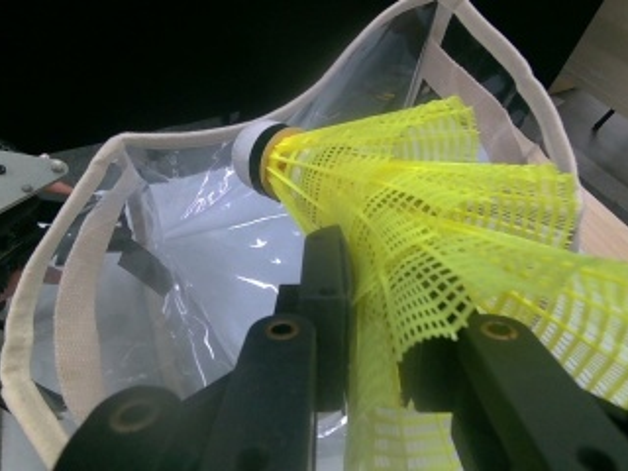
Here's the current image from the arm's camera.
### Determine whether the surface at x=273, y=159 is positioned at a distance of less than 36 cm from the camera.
yes

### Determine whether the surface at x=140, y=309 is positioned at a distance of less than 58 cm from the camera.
yes

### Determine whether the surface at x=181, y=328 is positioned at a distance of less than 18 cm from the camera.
no

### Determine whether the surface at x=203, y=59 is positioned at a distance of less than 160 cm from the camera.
yes

